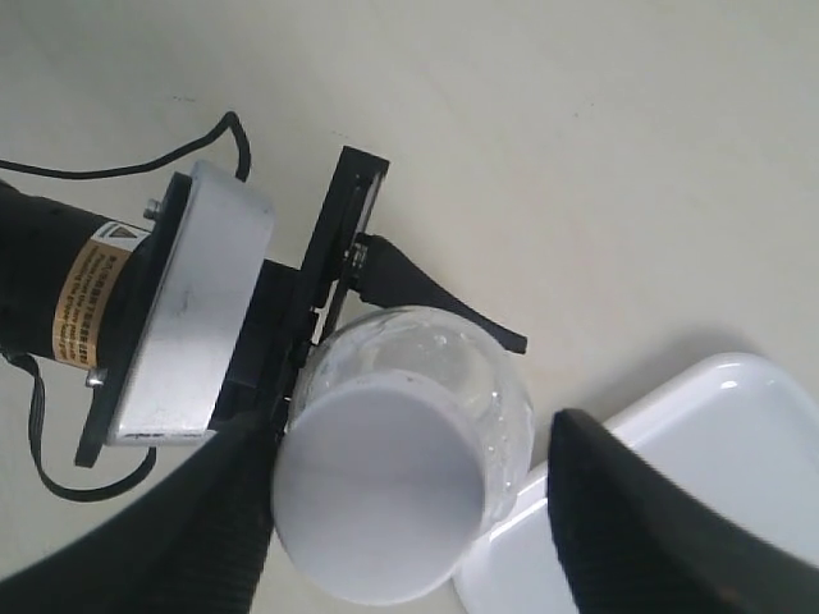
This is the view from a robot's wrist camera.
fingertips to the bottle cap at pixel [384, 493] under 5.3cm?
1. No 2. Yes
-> 2
